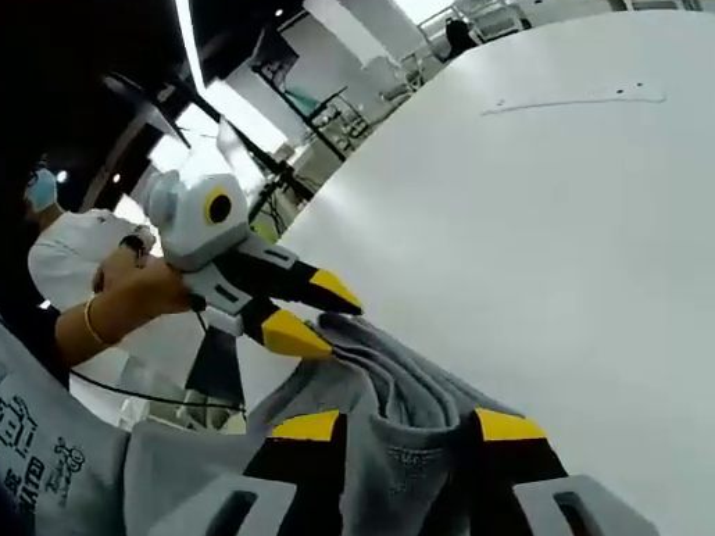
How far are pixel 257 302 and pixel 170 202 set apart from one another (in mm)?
111

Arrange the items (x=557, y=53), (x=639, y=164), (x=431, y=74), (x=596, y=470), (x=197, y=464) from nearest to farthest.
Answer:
(x=596, y=470) < (x=639, y=164) < (x=197, y=464) < (x=557, y=53) < (x=431, y=74)

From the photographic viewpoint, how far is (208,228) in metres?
0.214

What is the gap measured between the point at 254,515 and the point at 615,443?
0.510 feet

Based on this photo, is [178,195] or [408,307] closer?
[178,195]

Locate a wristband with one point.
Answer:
(88, 322)

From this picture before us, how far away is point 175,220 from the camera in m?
0.199

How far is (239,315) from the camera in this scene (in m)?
0.195

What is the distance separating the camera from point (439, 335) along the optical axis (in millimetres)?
212

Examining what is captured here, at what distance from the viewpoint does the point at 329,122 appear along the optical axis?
2.220 m

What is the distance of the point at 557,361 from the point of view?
134 mm

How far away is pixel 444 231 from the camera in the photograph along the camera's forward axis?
28.4 cm

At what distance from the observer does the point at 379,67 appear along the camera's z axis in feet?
9.526

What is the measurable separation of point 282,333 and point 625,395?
0.208 metres

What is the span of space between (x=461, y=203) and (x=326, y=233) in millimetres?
286

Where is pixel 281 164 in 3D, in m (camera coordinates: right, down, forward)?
(-0.267, -0.351, 0.942)

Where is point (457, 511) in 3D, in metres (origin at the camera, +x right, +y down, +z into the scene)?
(0.044, 0.118, 0.100)

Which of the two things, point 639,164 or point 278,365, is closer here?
point 639,164
